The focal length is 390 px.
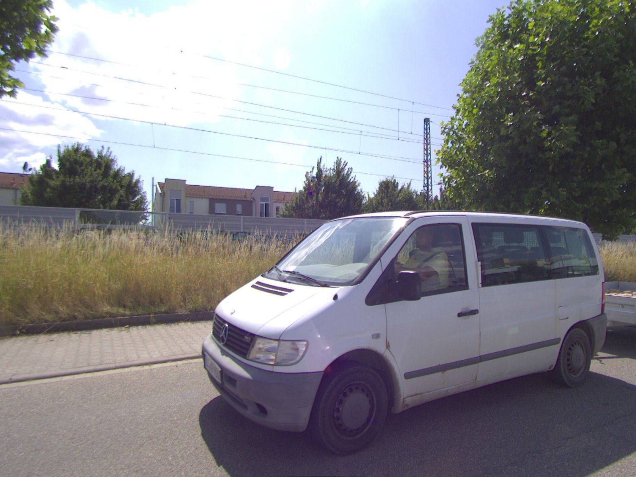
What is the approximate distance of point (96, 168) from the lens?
2595cm

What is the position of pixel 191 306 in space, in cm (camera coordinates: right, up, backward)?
(-250, -130, -774)

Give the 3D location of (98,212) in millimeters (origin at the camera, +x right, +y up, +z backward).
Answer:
(-14323, 1602, -25476)

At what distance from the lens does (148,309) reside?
24.1ft

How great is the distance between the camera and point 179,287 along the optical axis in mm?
8139

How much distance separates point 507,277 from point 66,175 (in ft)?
92.4

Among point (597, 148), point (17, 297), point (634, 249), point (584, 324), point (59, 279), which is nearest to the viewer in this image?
point (584, 324)

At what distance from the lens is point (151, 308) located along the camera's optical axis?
7.39 metres

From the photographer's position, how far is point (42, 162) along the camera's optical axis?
25246 millimetres

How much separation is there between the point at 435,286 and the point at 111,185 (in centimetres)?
2869

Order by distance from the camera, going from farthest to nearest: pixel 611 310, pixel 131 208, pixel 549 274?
pixel 131 208
pixel 611 310
pixel 549 274

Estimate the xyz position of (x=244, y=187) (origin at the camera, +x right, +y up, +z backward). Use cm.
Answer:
(-1037, 695, -5532)

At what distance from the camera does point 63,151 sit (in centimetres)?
2584

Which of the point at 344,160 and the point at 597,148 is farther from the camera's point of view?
the point at 344,160

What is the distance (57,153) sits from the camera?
86.4ft

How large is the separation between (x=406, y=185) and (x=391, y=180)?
86.9 inches

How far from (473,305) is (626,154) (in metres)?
10.5

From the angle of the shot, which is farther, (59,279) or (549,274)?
(59,279)

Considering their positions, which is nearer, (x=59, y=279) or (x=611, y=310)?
(x=611, y=310)

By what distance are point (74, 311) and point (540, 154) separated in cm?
1156

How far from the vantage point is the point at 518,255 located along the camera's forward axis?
12.7ft

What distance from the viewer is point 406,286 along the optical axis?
3.24 meters

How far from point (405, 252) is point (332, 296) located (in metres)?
2.12
